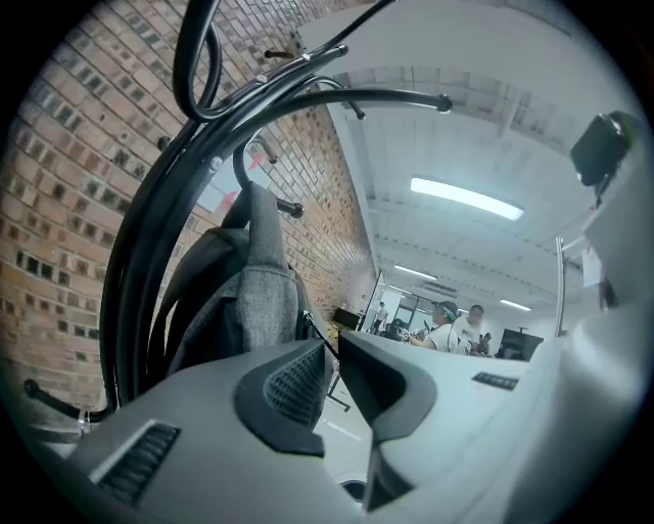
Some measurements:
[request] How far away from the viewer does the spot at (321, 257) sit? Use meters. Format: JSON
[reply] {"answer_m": 1.579}
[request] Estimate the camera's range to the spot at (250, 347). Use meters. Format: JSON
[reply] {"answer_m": 0.075}
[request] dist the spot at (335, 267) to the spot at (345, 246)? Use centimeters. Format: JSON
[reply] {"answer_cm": 33.5}
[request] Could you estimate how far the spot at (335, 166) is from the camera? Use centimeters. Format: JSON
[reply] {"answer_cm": 126.9}
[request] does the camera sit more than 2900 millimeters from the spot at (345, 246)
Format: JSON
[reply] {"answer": false}
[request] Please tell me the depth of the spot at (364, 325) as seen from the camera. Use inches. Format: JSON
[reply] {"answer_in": 68.2}
